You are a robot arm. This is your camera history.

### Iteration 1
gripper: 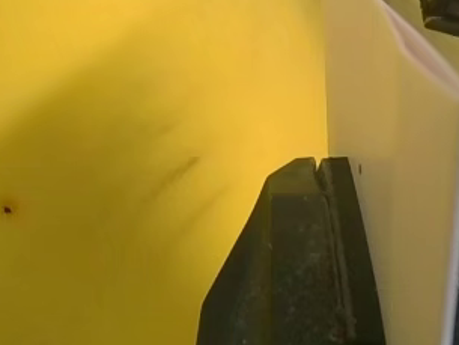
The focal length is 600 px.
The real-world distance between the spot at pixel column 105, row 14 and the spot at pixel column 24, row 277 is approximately 7.2 cm.
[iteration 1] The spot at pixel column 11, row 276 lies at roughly 11.6 cm from the camera.
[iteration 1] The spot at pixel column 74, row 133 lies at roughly 13.6 cm from the camera.

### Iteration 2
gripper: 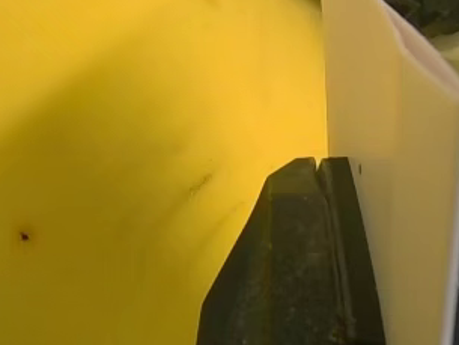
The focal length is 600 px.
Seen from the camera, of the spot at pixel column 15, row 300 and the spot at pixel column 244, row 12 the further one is the spot at pixel column 244, row 12.
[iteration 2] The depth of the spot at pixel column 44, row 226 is 12.4 cm.
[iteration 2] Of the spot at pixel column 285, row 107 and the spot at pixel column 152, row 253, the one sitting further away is the spot at pixel column 285, row 107.
